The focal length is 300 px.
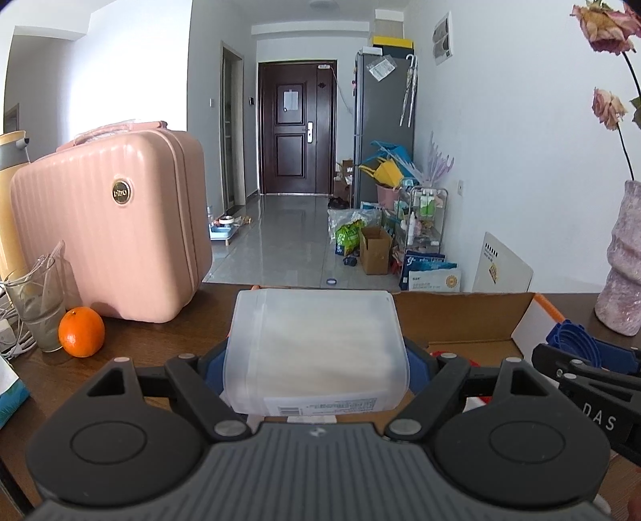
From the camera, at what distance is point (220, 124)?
9.676 ft

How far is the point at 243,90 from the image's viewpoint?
3.38 meters

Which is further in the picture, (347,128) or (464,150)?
(347,128)

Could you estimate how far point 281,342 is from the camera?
12.6 centimetres

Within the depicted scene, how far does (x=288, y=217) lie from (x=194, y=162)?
3.21 meters

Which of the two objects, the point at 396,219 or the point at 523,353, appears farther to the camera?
the point at 396,219

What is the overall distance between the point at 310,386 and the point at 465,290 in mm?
1569

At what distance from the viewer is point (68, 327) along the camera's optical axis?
25.2cm

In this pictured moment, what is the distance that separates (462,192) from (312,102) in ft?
10.91

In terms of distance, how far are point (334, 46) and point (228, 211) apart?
2906 mm

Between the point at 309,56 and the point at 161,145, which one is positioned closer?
the point at 161,145

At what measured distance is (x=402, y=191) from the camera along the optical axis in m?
1.95

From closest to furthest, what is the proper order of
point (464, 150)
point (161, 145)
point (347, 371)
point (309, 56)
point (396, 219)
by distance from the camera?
point (347, 371)
point (161, 145)
point (464, 150)
point (396, 219)
point (309, 56)

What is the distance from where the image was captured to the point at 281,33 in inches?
131.57

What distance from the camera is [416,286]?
153.5cm

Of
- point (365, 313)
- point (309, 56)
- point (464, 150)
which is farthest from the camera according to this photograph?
point (309, 56)

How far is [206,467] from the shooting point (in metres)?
0.04

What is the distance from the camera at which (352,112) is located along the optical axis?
4.02m

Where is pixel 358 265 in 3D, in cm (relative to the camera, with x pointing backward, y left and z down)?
(-233.5, -30.9, -1.0)

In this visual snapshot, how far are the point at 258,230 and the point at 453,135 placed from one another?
2.13 m

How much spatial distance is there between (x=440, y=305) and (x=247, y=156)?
13.394 ft

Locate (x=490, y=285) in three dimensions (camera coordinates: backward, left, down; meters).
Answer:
(-1.184, -0.770, 0.084)

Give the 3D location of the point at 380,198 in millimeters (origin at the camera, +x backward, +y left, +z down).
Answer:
(-2588, -552, -614)
